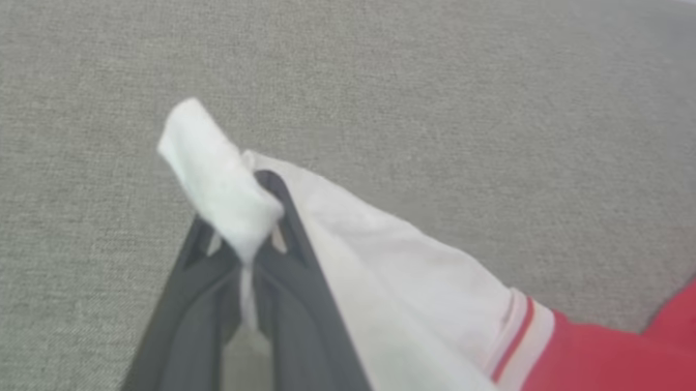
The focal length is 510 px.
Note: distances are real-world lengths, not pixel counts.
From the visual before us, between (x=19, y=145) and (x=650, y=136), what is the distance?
0.33 meters

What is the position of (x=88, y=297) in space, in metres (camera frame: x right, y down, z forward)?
(-0.088, 0.035, 0.163)

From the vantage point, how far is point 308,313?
73mm

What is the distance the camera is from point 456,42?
1.049ft

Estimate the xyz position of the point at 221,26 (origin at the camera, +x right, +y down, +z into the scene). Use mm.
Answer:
(-71, -95, 270)

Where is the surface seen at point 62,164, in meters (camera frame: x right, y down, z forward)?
(-0.114, -0.012, 0.188)

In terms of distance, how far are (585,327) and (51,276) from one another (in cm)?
19.8

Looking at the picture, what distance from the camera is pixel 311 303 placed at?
75 mm

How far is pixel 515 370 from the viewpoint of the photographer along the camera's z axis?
0.19 m

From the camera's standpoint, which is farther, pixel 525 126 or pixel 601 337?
pixel 525 126

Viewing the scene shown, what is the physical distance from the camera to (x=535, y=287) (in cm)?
21.9

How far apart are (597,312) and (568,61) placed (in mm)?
183

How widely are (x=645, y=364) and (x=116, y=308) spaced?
192mm

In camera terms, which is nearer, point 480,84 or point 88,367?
point 88,367

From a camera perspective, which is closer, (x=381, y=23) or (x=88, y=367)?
(x=88, y=367)

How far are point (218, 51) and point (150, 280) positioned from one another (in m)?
0.14

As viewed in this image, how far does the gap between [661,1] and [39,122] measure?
513 mm

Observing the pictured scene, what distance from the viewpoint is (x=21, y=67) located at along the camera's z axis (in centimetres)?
21.2

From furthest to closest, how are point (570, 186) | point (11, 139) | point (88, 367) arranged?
point (570, 186) > point (11, 139) > point (88, 367)

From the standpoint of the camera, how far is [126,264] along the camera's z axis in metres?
0.17

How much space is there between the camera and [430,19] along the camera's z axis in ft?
1.09

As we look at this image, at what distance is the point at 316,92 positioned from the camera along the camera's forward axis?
254 millimetres

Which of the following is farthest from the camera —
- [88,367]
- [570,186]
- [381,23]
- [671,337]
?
[381,23]
